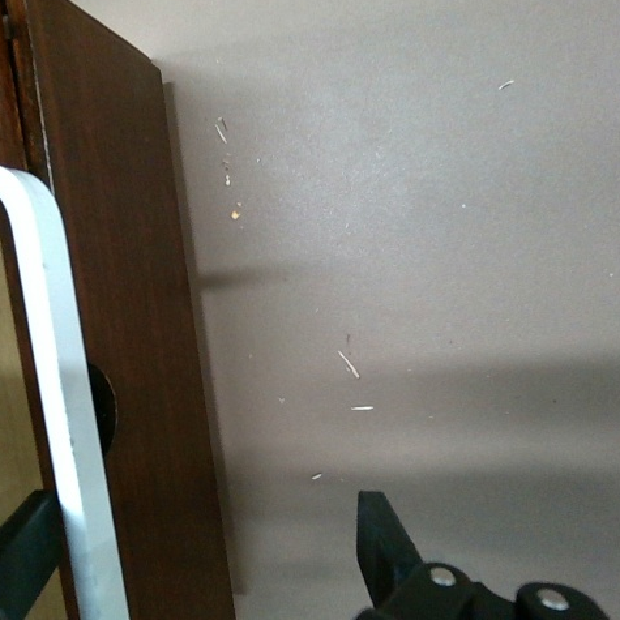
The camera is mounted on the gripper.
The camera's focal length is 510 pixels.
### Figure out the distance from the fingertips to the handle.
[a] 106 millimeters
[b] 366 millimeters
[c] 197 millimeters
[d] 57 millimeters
[a]

